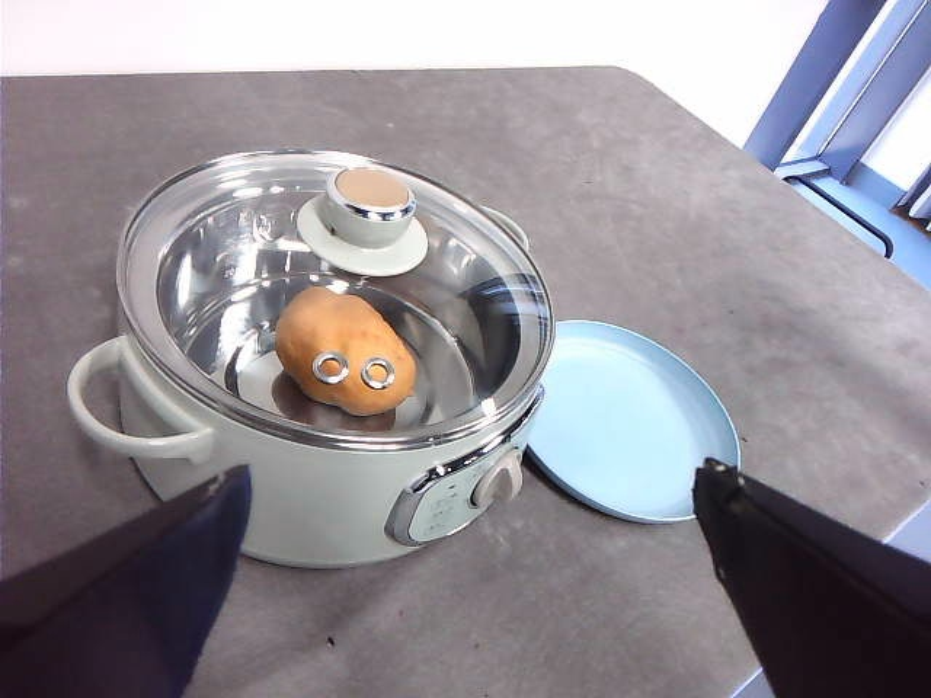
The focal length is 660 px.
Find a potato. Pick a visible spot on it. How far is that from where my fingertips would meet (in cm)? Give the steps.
Where the fingertips would meet: at (475, 483), depth: about 13.3 cm
Potato: at (345, 351), depth: about 38.4 cm
Ahead = object depth - fingertip depth = 38.4 - 13.3 = 25.1 cm
Right of the fingertips: about -7.6 cm
Down from the fingertips: about -2.6 cm
Total distance = sqrt(ahead^2 + right^2 + down^2) = sqrt(25.1^2 + (-7.6)^2 + (-2.6)^2) = 26.4 cm
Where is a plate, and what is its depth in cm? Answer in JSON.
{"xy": [633, 423], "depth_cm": 54.7}
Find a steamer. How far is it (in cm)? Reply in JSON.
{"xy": [322, 493], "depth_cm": 31.5}
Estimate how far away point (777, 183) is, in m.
0.990
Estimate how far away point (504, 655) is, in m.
0.392
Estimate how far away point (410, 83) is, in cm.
90.9
